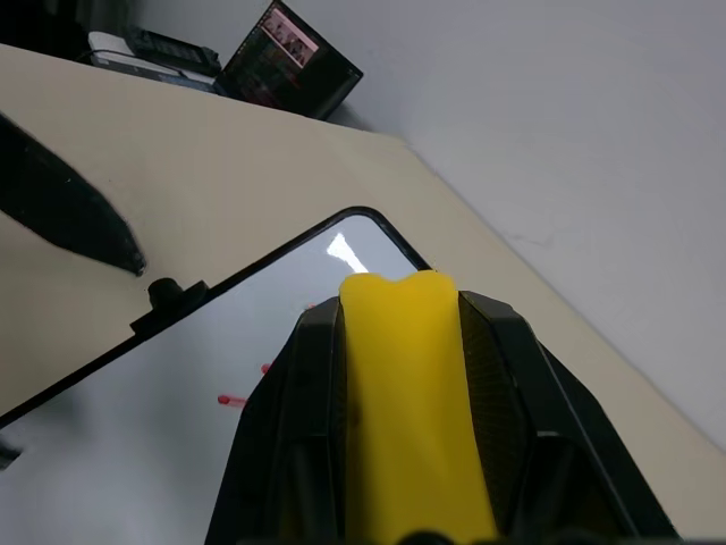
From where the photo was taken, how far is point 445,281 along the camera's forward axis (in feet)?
0.347

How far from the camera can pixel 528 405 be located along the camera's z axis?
6.3 cm

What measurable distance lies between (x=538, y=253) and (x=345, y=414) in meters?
0.618

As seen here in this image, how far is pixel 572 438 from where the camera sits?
0.199 ft

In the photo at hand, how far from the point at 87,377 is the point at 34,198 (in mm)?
64

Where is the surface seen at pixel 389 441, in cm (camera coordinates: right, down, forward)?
(0.6, 3.2, 8.4)

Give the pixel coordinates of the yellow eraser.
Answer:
(408, 386)

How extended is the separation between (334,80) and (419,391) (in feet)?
2.616

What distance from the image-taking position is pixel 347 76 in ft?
2.554

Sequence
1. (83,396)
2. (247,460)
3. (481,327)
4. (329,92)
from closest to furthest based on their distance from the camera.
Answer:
(247,460)
(481,327)
(83,396)
(329,92)

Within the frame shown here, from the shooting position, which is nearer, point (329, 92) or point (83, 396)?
point (83, 396)

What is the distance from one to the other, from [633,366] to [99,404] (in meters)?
0.623

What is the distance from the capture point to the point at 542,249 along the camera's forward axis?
63.3 centimetres

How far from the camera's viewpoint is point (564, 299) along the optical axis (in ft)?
2.061

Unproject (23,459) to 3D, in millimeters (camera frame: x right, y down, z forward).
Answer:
(-110, 62, 146)

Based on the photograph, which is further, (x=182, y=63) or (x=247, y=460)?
(x=182, y=63)

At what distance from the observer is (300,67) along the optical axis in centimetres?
83.4

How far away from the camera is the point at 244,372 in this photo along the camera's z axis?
0.158m
